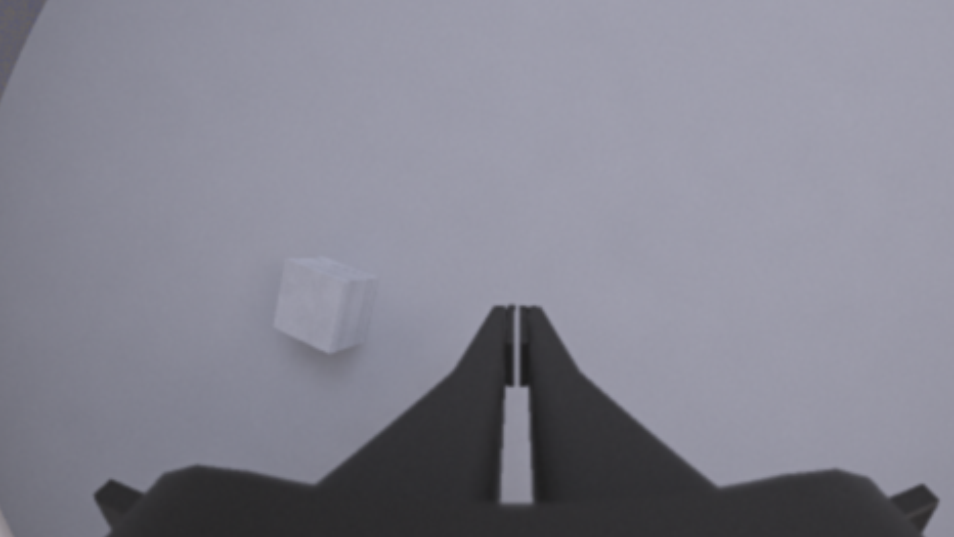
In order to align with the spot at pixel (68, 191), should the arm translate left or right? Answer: left
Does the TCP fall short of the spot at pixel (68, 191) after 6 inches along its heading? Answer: No.
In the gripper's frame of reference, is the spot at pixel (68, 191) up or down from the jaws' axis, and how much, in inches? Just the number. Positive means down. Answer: -1.1
